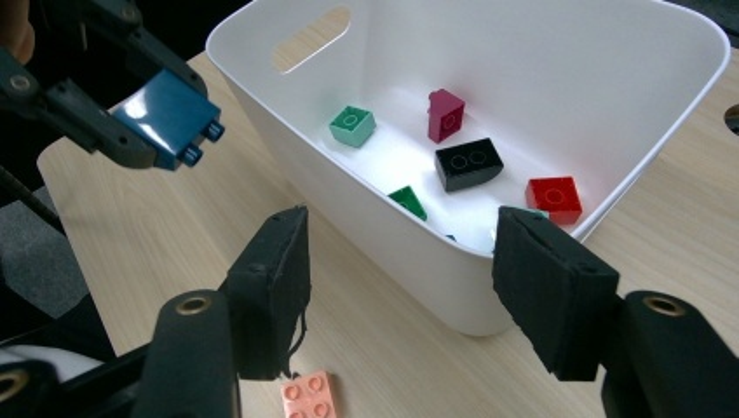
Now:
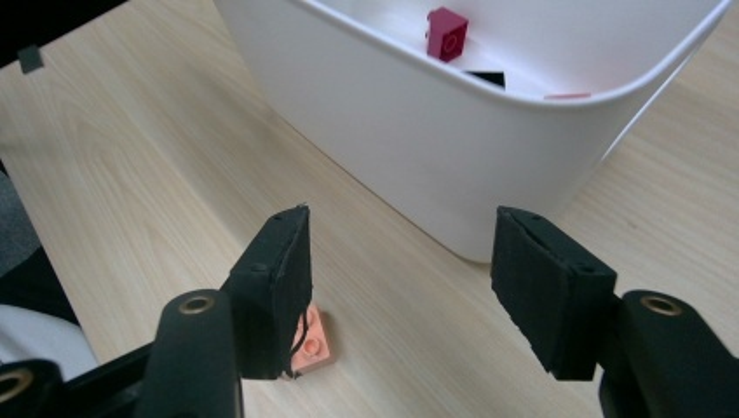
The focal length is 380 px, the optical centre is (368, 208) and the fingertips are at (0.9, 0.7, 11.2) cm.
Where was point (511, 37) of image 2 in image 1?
[505, 118]
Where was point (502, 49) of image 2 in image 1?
[499, 127]
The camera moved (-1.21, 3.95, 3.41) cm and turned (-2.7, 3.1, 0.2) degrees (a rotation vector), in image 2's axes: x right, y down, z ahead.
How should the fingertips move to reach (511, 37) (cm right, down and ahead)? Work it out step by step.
Match in image 1: (505, 118)
Lens distortion: small
With the camera's turn undone = (505, 118) rotated by (2.7, -3.1, -0.2) degrees = (483, 100)
Shift in y = 100 - 37 = 63 px
Pixels from centre = 100 - 208 = -108 px
Depth = (focal length × move down - pixels from centre × move ahead) / shift = (380 × 3.95 - (-108) × 3.41) / 63 = (1501 - (-368.28)) / 63 = 1869.28 / 63 = 29.7 cm
Right of the camera = (x - centre x) × depth / focal length = (511 - 368) × 29.7 / 380 = 11.2 cm
Down from the camera = (y - centre y) × depth / focal length = (37 - 208) × 29.7 / 380 = -13.4 cm
Offset = (right, down, depth) - fingertips = (11.2, -13.4, 29.7) - (0.9, 0.7, 11.2) = (10.3, -14.1, 18.5) cm
Between the fingers? no
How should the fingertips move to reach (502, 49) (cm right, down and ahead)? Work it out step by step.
Match in image 1: (499, 127)
Lens distortion: small
With the camera's turn undone = (499, 127) rotated by (2.7, -3.1, -0.2) degrees = (477, 109)
Shift in y = 109 - 49 = 60 px
Pixels from centre = 109 - 208 = -99 px
Depth = (focal length × move down - pixels from centre × move ahead) / shift = (380 × 3.95 - (-99) × 3.41) / 60 = (1501 - (-337.59)) / 60 = 1838.59 / 60 = 30.6 cm
Right of the camera ≈ 10.9 cm
Down from the camera ≈ -13.0 cm
Offset = (right, down, depth) - fingertips = (10.9, -13.0, 30.6) - (0.9, 0.7, 11.2) = (10.0, -13.7, 19.4) cm
Between the fingers? no
